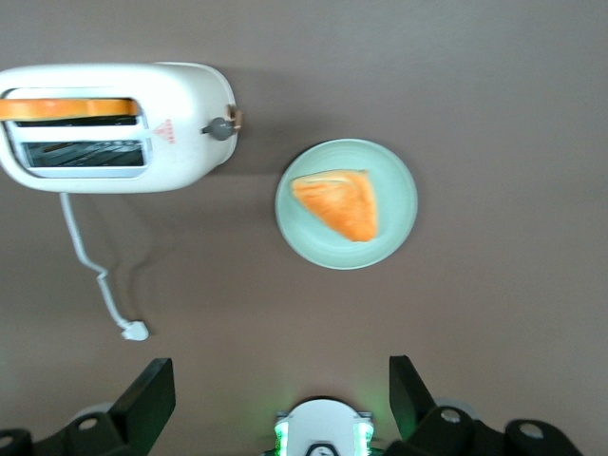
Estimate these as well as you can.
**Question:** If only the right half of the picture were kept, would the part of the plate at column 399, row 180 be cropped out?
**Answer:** No

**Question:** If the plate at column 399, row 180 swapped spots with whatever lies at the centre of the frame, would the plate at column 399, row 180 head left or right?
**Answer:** Left

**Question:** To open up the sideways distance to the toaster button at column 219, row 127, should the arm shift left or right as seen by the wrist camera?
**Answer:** Right

